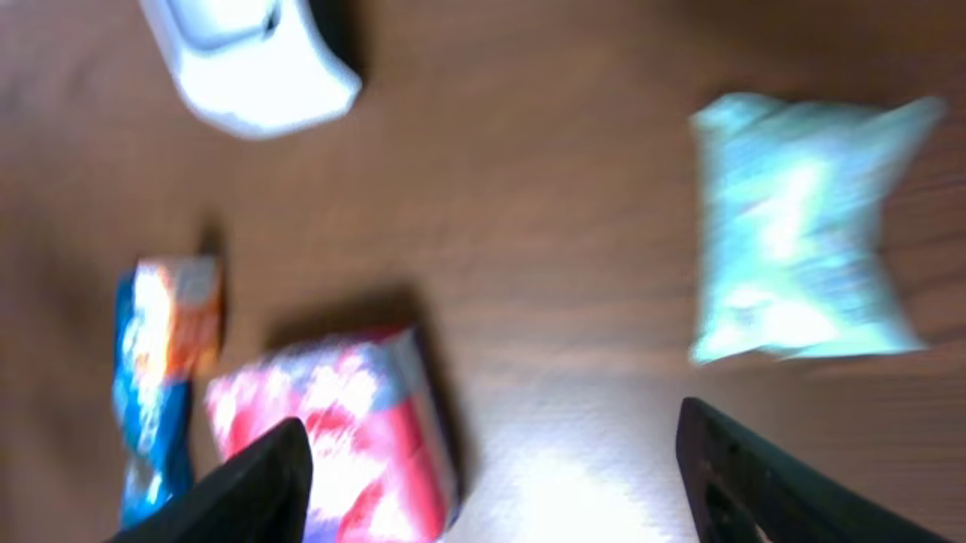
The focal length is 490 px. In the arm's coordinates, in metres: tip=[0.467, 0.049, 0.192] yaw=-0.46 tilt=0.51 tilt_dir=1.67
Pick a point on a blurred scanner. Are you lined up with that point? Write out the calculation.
Blurred scanner: at (249, 53)
Where the gripper would land: (579, 329)
Error right in the image ≈ -0.170 m
Error up in the image ≈ 0.154 m
Image right, in the arm's axes = (cos(yaw), sin(yaw)) = (cos(-0.46), sin(-0.46)) = (0.896, -0.444)
Image up, in the arm's axes = (-sin(yaw), cos(yaw)) = (0.444, 0.896)
Move = error right · image right + error up · image up = -0.170 · (0.896, -0.444) + 0.154 · (0.444, 0.896) = (-0.084, 0.213) m
New position = tip + move = (0.467, 0.049) + (-0.084, 0.213) = (0.383, 0.262) m
Distance to move = √((-0.084)² + 0.213²) = 0.229 m
Lined up (within 0.02 m)? 0.229 ≥ 0.02, so no
